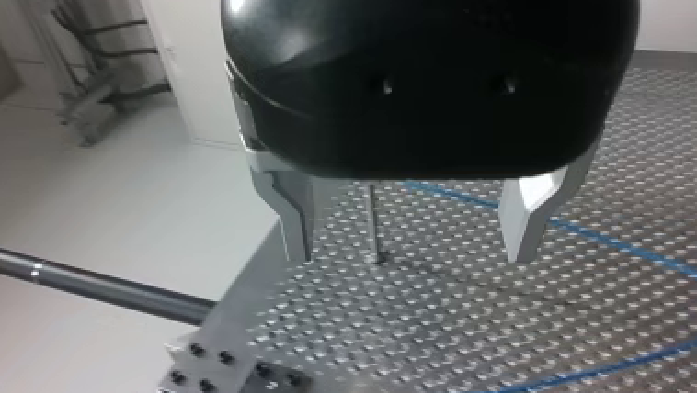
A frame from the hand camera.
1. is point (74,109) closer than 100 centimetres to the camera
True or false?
false
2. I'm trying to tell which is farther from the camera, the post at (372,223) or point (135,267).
Point (135,267), I'd say.
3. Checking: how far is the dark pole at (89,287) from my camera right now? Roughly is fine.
The depth is 64 centimetres.
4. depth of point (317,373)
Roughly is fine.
Point (317,373) sits about 48 centimetres away.
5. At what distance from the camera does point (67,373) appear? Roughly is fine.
Looks like 141 centimetres.
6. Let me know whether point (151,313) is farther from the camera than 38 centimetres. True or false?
true
